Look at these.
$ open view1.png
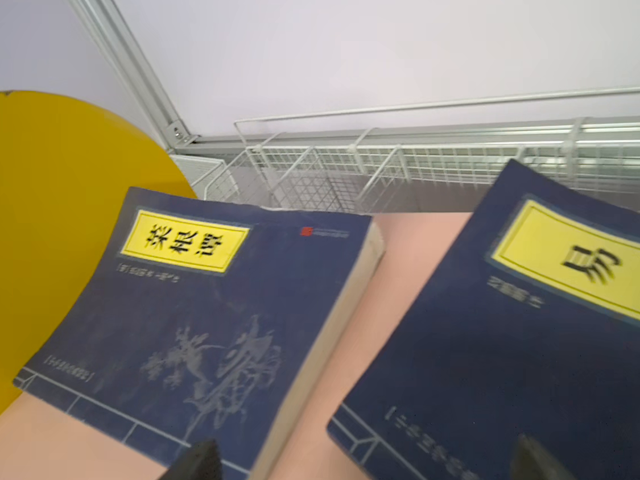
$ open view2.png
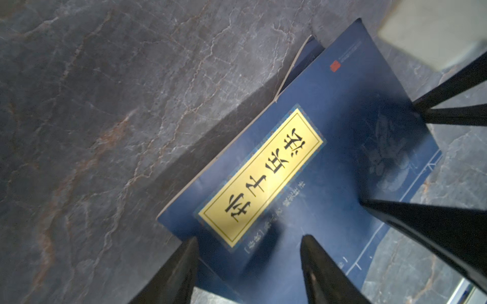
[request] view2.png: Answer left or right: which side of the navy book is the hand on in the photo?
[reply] Left
